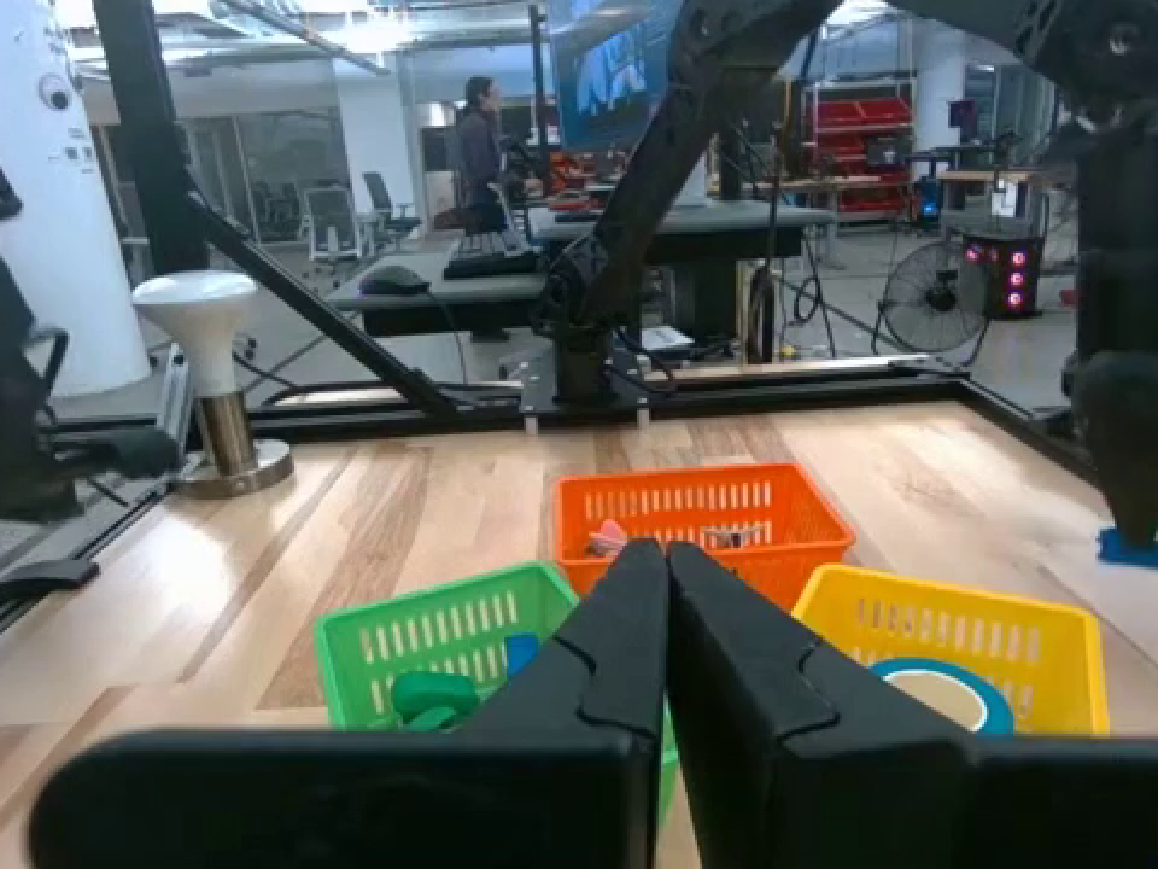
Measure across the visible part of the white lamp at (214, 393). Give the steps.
Real size ≈ 18.0 cm
Edges: (190, 275), (236, 494)
Size in the image = √((236 - 190)² + (494 - 275)²) = 224 px
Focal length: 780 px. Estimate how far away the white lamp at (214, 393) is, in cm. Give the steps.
Depth = focal length × real size / size in the image = 780 × 18.0 / 224 = 62.7 cm
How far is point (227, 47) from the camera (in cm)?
365.4
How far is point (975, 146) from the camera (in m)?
3.689
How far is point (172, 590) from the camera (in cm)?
50.3
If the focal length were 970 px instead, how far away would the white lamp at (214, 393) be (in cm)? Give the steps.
Depth = focal length × real size / size in the image = 970 × 18.0 / 224 = 77.9 cm
